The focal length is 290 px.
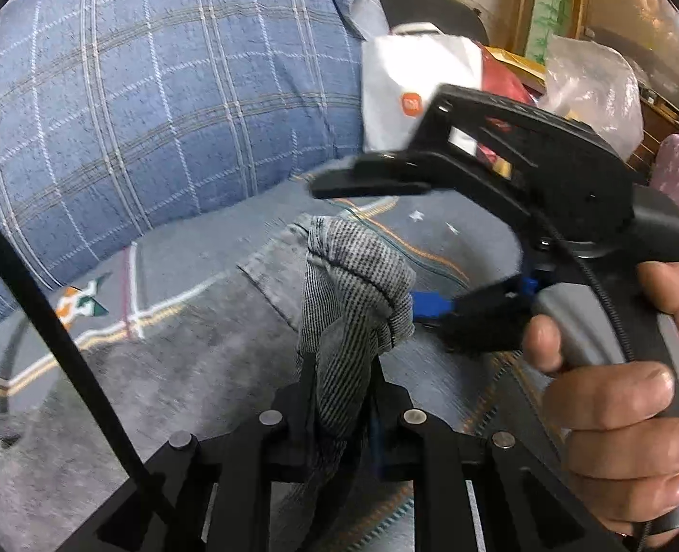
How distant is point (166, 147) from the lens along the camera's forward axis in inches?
11.27

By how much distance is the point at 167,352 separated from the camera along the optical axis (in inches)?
7.37

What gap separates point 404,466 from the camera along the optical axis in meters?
0.061

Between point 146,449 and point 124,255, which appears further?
point 124,255

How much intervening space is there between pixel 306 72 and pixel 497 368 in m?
0.439

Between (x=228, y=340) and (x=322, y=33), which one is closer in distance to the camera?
(x=228, y=340)

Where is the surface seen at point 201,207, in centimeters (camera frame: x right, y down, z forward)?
(-18.5, -9.4, 35.8)

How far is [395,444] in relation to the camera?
0.068 m

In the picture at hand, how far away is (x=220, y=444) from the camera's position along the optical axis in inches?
2.51

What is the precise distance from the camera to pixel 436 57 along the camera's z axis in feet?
0.949

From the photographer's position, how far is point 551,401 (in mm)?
86

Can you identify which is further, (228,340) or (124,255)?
(124,255)

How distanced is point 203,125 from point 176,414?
32.1cm

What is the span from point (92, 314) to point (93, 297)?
0.030 meters

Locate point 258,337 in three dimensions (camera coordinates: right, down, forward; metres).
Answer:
(-0.058, 0.044, 0.203)

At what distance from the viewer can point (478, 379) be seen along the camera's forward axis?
188 millimetres

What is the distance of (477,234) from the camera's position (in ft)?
1.019

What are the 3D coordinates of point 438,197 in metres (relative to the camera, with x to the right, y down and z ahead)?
(0.129, -0.103, 0.361)

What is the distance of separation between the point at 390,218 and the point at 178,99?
29.5 cm

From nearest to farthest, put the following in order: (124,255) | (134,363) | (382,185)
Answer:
(382,185) → (134,363) → (124,255)

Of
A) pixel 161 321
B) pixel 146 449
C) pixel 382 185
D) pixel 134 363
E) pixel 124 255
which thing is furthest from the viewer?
pixel 124 255

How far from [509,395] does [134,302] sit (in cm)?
32.3

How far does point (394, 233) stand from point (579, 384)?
0.237 metres
